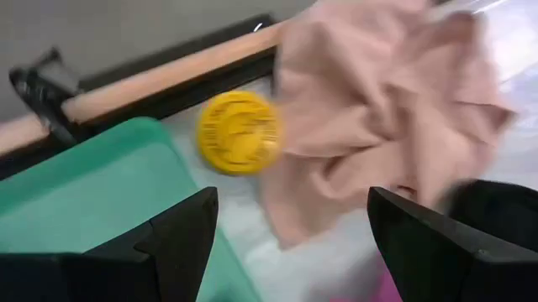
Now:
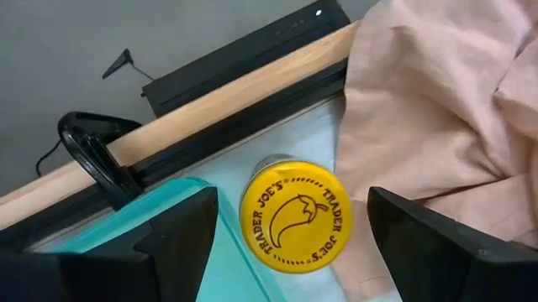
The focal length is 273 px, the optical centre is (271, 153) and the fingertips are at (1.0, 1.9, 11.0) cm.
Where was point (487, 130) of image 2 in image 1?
[378, 105]
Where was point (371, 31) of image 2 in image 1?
[300, 26]
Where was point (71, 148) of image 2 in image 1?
[27, 99]
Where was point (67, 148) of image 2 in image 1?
[23, 99]
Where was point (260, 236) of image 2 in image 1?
[210, 143]
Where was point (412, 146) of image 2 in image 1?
[328, 117]
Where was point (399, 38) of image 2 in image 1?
[318, 33]
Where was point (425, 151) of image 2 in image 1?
[336, 120]
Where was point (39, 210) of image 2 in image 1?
out of view
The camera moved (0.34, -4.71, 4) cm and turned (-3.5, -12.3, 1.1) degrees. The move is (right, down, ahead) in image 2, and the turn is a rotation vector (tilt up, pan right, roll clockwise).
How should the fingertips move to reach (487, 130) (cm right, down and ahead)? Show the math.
In image 1: (378, 105)
Lens distortion: small
Corrected for the turn = (378, 105) rotated by (3.5, 12.3, -1.1) degrees = (454, 78)
Shift in y = 78 - 130 = -52 px
Pixels from centre = 78 - 153 = -75 px
Depth = (focal length * move down - pixels from centre * move ahead) / shift = (273 * (-4.71) - (-75) * 4) / (-52) = (-1285.83 - (-300)) / (-52) = -985.83 / (-52) = 19.0 cm
Right of the camera ≈ 15.2 cm
Down from the camera ≈ -1.6 cm
From the fingertips = (right, down, depth) - fingertips = (15.2, -1.6, 19.0) - (1.0, 1.9, 11.0) = (14.2, -3.5, 8.0) cm
Between the fingers? no
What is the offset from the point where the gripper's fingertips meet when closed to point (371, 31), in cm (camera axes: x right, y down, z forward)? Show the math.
In image 1: (300, 26)
Lens distortion: small
Corrected for the turn = (300, 26) rotated by (3.5, 12.3, -1.1) degrees = (361, -3)
Shift in y = -3 - 31 = -34 px
Pixels from centre = -3 - 153 = -156 px
Depth = (focal length * move down - pixels from centre * move ahead) / shift = (273 * (-4.71) - (-156) * 4) / (-34) = (-1285.83 - (-624)) / (-34) = -661.83 / (-34) = 19.5 cm
Right of the camera ≈ 7.3 cm
Down from the camera ≈ -8.9 cm
From the fingertips = (right, down, depth) - fingertips = (7.3, -8.9, 19.5) - (1.0, 1.9, 11.0) = (6.3, -10.8, 8.5) cm
Between the fingers? no
